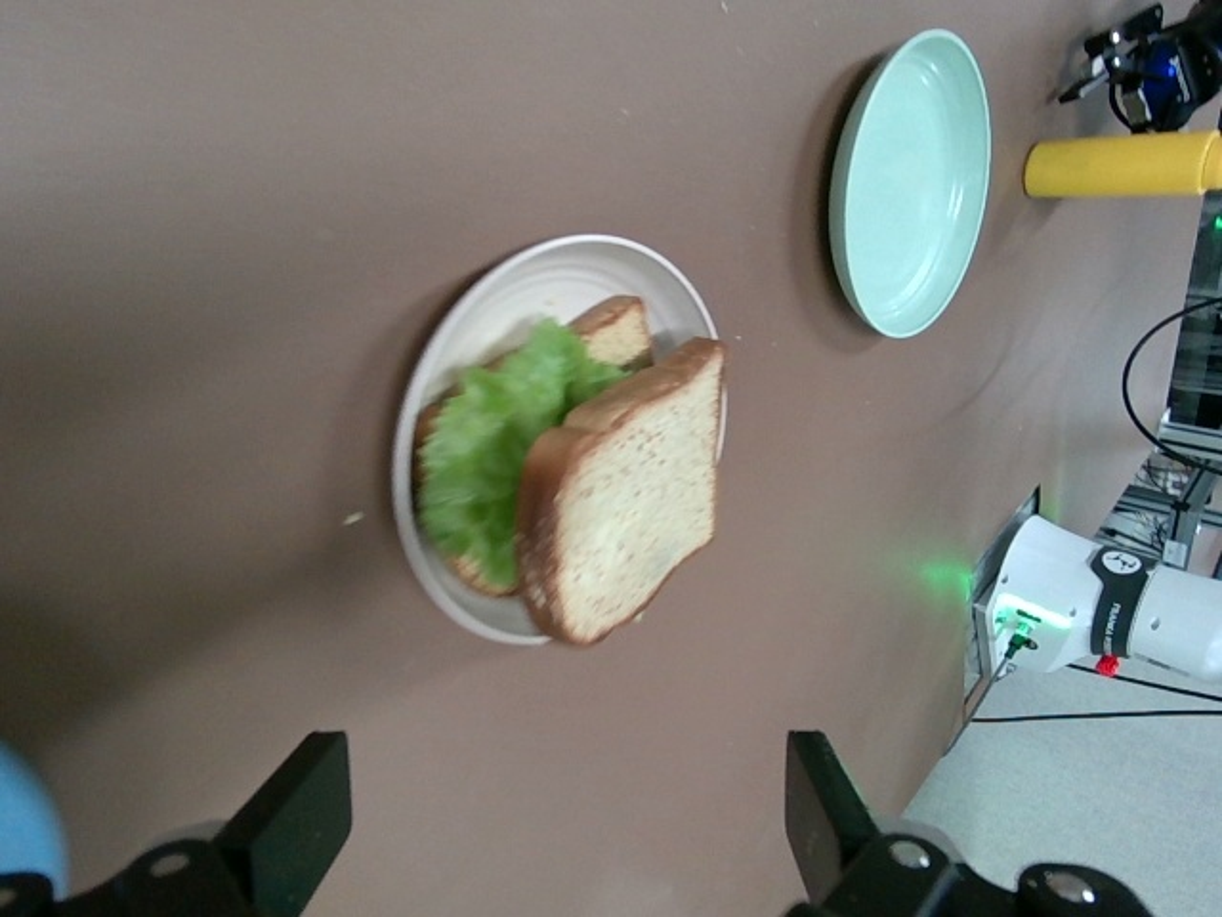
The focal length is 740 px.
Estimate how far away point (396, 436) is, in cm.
31.1
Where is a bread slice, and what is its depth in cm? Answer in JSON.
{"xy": [617, 495], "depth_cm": 31.9}
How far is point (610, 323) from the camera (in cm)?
36.4
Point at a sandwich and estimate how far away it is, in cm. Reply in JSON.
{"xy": [566, 463], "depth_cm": 29.1}
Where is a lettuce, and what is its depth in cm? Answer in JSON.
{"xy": [485, 430], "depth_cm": 31.4}
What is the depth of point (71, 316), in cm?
23.1
